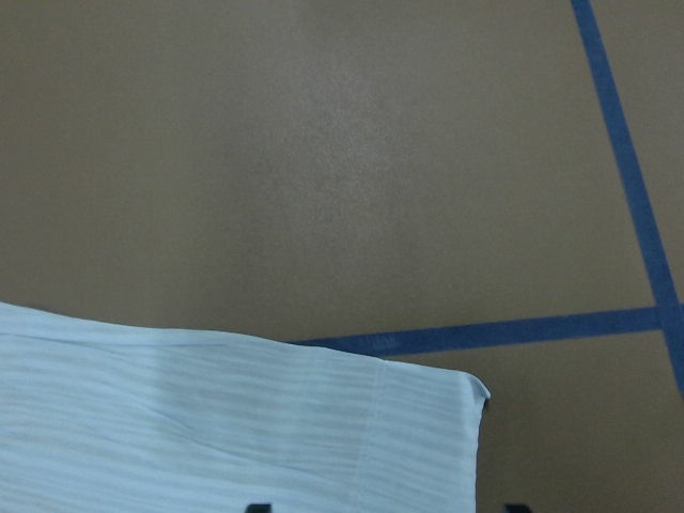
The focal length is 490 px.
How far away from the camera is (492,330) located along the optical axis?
20.7 cm

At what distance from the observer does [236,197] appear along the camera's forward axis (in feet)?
0.76

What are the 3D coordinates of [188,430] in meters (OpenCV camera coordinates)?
(-0.061, 0.069, 0.195)

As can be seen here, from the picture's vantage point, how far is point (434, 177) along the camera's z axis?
0.23m

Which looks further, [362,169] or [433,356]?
[362,169]

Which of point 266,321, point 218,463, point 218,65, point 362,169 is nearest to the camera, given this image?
point 218,463

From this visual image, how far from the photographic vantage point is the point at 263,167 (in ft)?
0.77

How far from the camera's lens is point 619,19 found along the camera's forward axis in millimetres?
251

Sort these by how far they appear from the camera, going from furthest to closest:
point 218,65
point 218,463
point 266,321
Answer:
1. point 218,65
2. point 266,321
3. point 218,463

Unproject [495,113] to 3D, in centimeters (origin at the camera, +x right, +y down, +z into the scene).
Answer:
(7.4, -6.8, 23.9)

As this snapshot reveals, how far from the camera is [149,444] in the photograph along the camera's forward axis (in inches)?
7.60

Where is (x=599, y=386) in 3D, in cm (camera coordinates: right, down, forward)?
(10.3, 5.3, 19.9)

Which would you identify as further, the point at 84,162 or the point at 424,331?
the point at 84,162

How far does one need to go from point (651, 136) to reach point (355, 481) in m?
0.20

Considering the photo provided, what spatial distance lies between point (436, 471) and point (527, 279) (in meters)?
0.09

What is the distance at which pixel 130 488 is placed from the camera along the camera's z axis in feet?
0.62

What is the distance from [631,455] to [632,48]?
0.19 metres

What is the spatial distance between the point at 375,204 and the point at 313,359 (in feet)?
0.25

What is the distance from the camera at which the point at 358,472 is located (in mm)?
189

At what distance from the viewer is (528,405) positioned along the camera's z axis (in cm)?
19.8

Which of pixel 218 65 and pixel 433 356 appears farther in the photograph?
pixel 218 65

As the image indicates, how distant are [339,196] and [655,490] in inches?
6.83

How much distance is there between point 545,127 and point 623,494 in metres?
0.16
